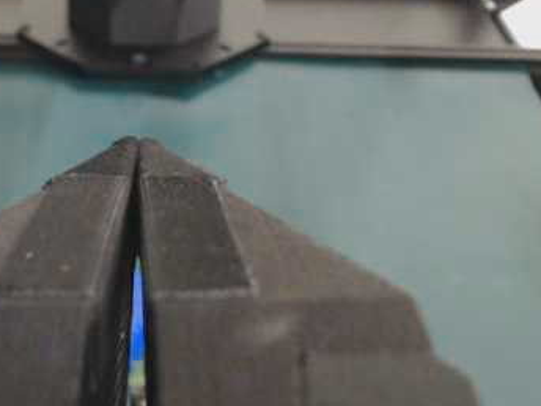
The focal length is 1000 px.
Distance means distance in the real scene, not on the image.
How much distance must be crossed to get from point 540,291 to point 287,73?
31.3cm

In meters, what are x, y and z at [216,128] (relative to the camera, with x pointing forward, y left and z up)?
(0.758, 0.041, 0.056)

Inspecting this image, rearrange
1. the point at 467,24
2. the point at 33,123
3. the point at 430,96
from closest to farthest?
1. the point at 33,123
2. the point at 430,96
3. the point at 467,24

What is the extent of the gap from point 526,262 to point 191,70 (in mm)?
304

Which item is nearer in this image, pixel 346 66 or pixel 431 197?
pixel 431 197

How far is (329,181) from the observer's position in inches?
27.72

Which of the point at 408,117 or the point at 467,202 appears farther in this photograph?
the point at 408,117

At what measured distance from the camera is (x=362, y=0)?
3.241 feet

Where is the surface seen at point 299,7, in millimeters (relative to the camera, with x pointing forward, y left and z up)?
(970, -29, 190)

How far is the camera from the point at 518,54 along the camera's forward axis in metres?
0.873

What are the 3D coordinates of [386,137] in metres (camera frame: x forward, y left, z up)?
(0.760, -0.086, 0.049)

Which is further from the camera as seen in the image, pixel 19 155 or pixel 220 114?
pixel 220 114

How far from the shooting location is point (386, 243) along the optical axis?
2.131ft

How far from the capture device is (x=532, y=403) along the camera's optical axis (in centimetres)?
54.0

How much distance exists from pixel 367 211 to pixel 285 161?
0.079 m

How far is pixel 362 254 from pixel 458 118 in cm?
20.0

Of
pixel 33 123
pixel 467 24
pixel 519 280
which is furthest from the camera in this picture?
pixel 467 24

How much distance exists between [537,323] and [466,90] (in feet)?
0.936

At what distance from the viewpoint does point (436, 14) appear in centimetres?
96.7

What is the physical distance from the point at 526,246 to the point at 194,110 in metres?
0.270

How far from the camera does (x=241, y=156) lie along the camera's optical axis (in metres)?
0.726

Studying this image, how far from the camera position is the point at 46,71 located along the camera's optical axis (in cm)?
82.1

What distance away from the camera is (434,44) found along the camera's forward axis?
90.6 centimetres
